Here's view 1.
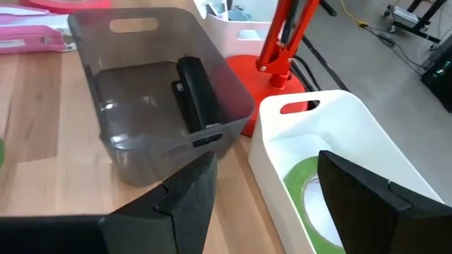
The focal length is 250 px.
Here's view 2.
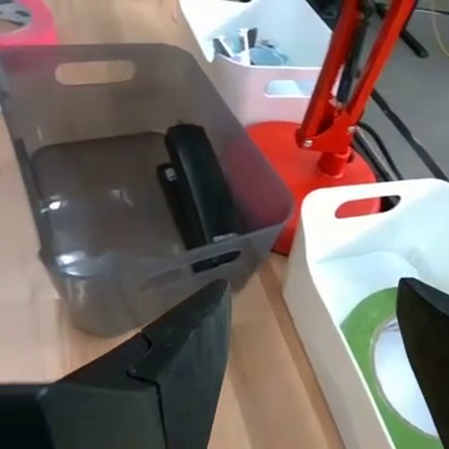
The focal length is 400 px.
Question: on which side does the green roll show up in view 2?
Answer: right

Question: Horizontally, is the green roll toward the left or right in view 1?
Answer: right

